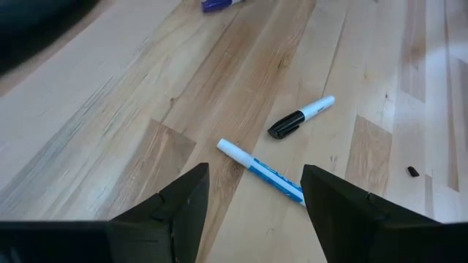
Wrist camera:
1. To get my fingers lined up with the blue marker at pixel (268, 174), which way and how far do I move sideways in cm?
1.5 to the right
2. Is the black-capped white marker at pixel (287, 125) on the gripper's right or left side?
right
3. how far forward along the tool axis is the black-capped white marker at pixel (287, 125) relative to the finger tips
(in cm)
10.1
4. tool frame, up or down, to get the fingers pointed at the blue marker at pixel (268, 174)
down
